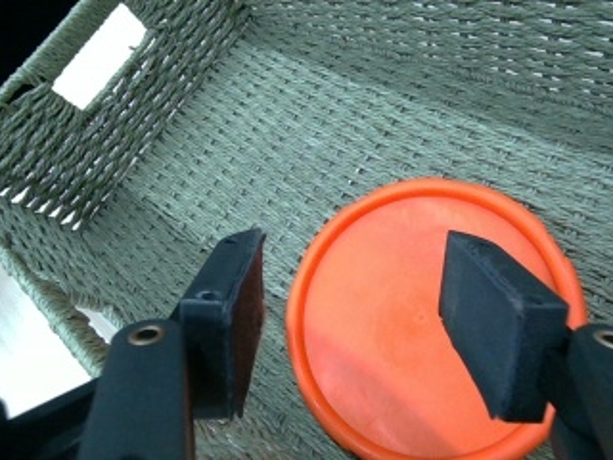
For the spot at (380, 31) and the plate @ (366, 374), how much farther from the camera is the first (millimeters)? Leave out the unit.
79

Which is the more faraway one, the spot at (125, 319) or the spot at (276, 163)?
spot at (276, 163)

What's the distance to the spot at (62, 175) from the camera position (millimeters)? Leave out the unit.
318

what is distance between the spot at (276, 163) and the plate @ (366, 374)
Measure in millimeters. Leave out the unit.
164

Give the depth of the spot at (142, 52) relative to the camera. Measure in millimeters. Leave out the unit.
318

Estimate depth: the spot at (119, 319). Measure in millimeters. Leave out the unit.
225

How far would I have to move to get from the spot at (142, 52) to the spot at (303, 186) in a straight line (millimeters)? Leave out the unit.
164

